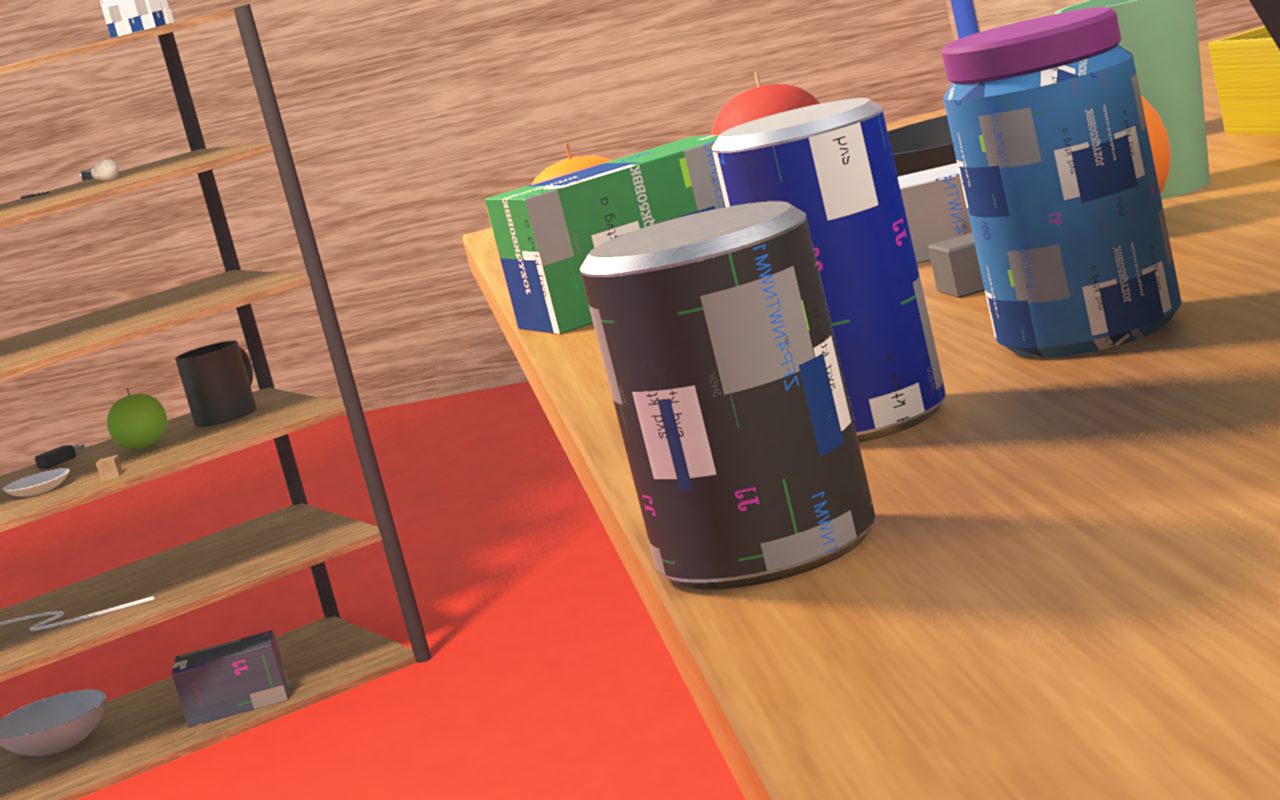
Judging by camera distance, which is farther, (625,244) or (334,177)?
(334,177)

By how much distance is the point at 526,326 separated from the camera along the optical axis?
1.281 m

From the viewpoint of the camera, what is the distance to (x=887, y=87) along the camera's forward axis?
4.071 metres

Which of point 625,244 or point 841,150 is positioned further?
point 841,150

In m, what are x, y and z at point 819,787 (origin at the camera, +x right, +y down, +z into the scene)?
(0.043, 0.093, 0.544)

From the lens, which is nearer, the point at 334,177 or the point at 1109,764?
the point at 1109,764

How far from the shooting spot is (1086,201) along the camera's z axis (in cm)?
88.5

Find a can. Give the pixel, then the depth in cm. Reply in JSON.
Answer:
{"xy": [730, 395], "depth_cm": 69.5}

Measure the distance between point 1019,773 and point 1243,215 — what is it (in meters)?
0.636

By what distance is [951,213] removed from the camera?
1.180 metres

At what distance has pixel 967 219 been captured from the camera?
118.0 cm

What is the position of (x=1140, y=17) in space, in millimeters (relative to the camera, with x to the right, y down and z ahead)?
(257, -197, 1165)

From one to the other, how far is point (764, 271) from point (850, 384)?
0.161 meters

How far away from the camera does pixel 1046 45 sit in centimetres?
87.6

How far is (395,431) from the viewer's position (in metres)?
4.241

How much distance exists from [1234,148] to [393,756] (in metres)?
1.437

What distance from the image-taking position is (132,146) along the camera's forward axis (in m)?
4.495
